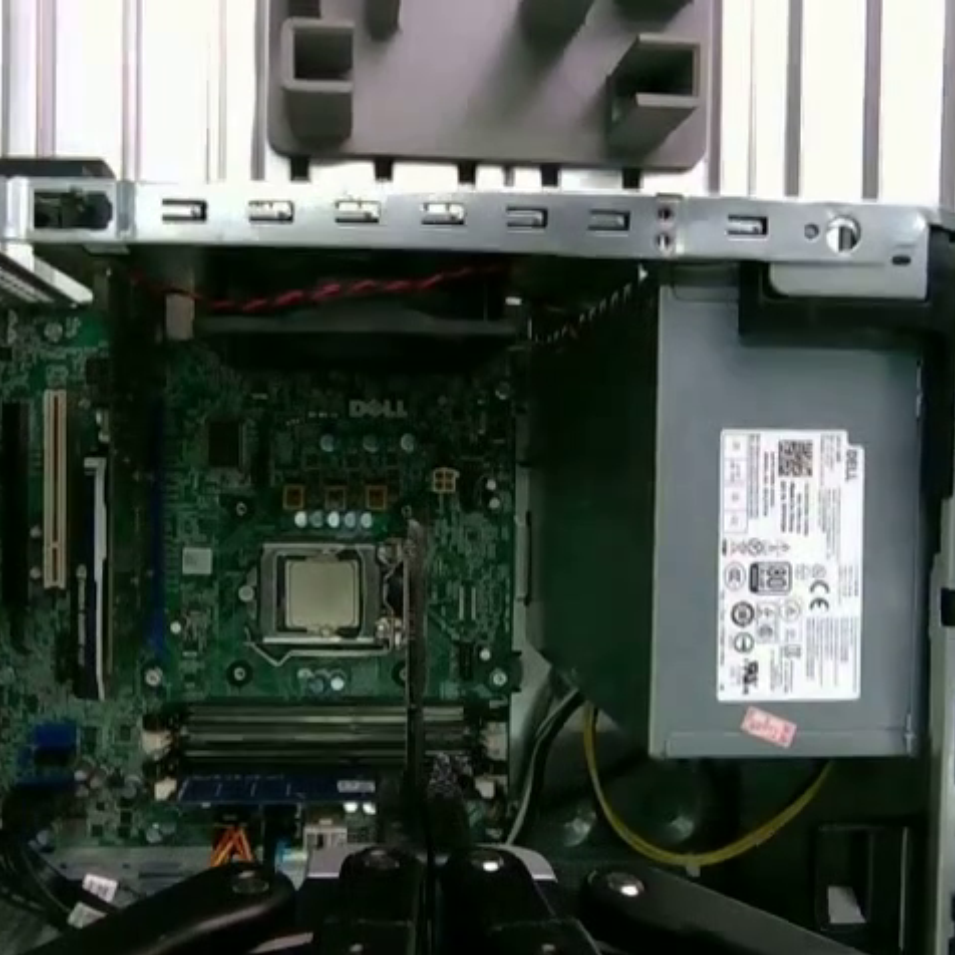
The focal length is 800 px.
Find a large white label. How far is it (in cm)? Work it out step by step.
Position in the image: (793, 486)
Edge pixels: (788, 702), (792, 431)
Apparent size = √((792 − 788)² + (702 − 431)²) = 271 px
Actual size ≈ 7.8 cm
Distance from the camera = focal length × actual size / apparent size = 800 × 7.8 / 271 = 23.0 cm
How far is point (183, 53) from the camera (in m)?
0.368
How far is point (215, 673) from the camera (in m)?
0.362
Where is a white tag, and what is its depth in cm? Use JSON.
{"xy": [97, 883], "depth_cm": 33.7}
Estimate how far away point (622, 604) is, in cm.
25.0
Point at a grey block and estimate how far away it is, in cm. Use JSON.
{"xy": [506, 81], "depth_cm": 36.9}
